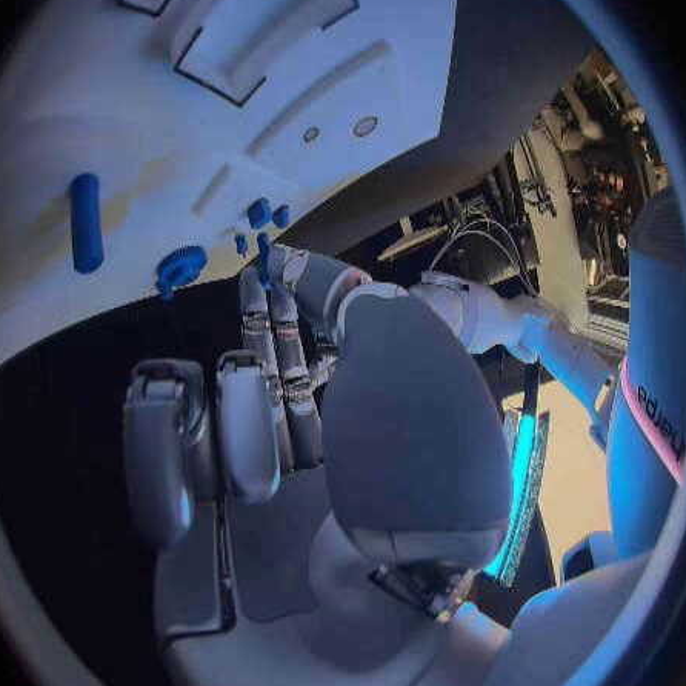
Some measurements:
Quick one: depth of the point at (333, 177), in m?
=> The point at (333, 177) appears at a camera distance of 0.206 meters.
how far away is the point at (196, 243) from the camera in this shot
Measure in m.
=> The camera's distance to the point at (196, 243) comes out to 0.177 meters.
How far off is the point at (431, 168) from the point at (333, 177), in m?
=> The distance separating the point at (333, 177) and the point at (431, 168) is roughly 0.204 meters.
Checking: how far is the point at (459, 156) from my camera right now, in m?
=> In this image, the depth of the point at (459, 156) is roughly 0.265 meters.
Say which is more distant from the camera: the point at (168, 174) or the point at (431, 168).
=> Measured from the camera, the farther of the point at (168, 174) and the point at (431, 168) is the point at (431, 168).
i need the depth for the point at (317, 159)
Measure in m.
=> The point at (317, 159) sits 0.157 meters from the camera.
